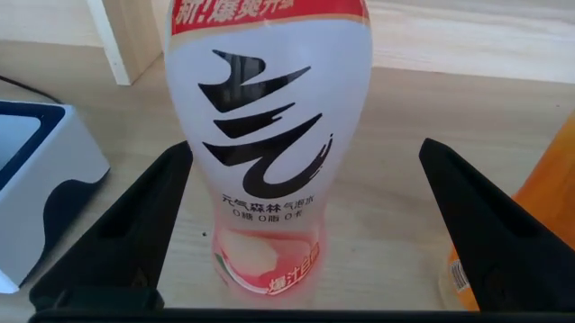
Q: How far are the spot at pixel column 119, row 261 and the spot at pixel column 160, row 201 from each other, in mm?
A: Approximately 24 mm.
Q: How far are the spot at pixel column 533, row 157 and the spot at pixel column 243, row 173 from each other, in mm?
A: Approximately 327 mm.
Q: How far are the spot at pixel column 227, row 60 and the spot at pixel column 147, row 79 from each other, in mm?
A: Approximately 349 mm.
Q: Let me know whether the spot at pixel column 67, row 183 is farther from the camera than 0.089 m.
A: yes
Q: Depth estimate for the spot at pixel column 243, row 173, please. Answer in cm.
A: About 9.1 cm from the camera.
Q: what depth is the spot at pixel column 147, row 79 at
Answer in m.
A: Maybe 0.368 m.
